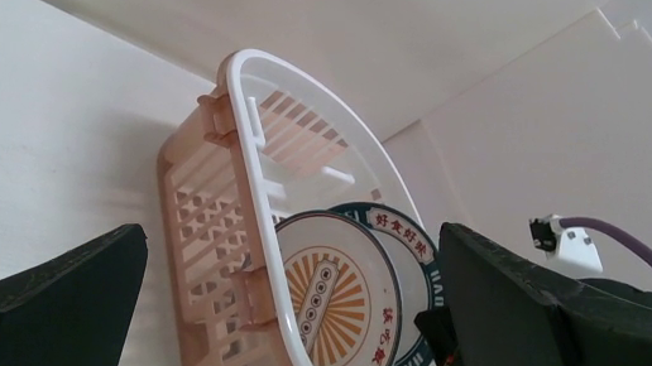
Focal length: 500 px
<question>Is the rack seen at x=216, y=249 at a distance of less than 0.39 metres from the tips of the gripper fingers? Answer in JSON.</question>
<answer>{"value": true}</answer>
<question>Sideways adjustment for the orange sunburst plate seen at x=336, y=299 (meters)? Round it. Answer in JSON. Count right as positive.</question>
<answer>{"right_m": 0.03}</answer>
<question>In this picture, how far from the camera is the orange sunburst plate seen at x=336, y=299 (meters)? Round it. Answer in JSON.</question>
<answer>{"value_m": 0.46}</answer>
